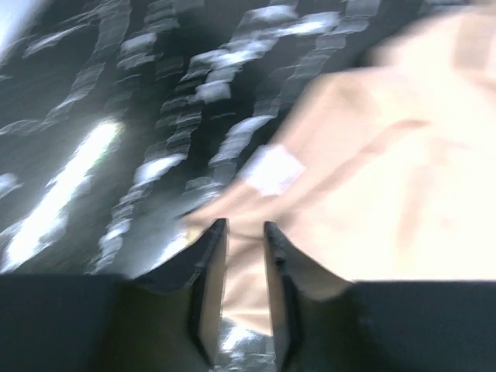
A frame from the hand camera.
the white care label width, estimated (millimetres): 40
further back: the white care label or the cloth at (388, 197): cloth
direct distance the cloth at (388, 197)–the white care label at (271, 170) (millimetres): 124
